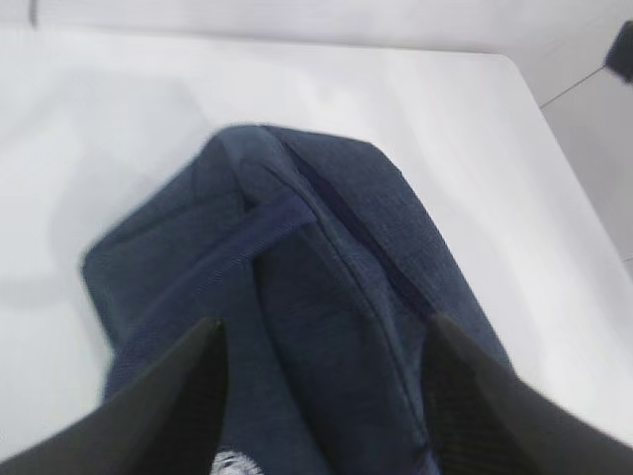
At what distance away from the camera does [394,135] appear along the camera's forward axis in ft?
1.75

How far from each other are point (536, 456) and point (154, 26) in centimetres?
43.9

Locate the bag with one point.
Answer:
(326,248)

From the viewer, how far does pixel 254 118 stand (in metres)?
0.44

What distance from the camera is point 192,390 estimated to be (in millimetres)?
90

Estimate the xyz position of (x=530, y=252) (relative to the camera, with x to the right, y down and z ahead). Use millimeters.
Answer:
(256, 38, 586)

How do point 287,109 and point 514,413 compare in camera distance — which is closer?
point 514,413

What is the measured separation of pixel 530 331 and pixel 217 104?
0.41 meters

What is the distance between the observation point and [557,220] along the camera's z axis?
2.082 ft

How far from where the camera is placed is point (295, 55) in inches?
19.53

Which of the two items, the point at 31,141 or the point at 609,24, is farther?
the point at 609,24

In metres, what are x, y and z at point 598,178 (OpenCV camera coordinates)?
(0.411, -0.062, 0.715)

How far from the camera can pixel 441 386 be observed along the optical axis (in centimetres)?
10.1

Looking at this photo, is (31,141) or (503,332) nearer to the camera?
(31,141)

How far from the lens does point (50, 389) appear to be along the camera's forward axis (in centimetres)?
30.1

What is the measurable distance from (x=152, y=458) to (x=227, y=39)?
17.56 inches

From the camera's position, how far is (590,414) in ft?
1.78

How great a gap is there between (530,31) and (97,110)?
0.57 m
